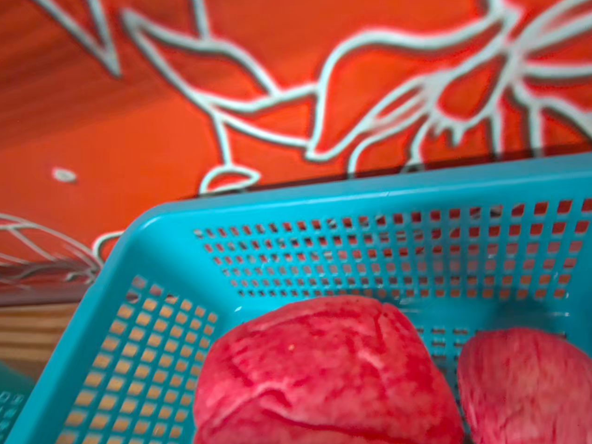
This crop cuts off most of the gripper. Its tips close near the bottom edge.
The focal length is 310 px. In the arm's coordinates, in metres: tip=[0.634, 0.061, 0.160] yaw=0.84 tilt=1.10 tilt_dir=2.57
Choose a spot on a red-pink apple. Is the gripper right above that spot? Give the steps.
Red-pink apple: pixel (328, 419)
Where the gripper would land: (341, 435)
Offset right in the picture: about 0.009 m (measured in the arm's xy plane; from this camera angle, the point appears left of the landing spot)
Offset up in the picture: about -0.003 m
Picture right, in the arm's axes = (cos(yaw), sin(yaw)) = (cos(0.84), sin(0.84)) = (0.667, 0.745)
Picture up, in the arm's axes = (-sin(yaw), cos(yaw)) = (-0.745, 0.667)
Move = offset right * picture right + offset up * picture up = 0.009 * (0.667, 0.745) + (-0.003) * (-0.745, 0.667) = (0.008, 0.005) m
Goal = tip + move = (0.634, 0.061) + (0.008, 0.005) = (0.642, 0.066) m
Length of the move = sqrt(0.008^2 + 0.005^2) = 0.009 m
Lined up (within 0.02 m)? 0.009 < 0.02, so yes
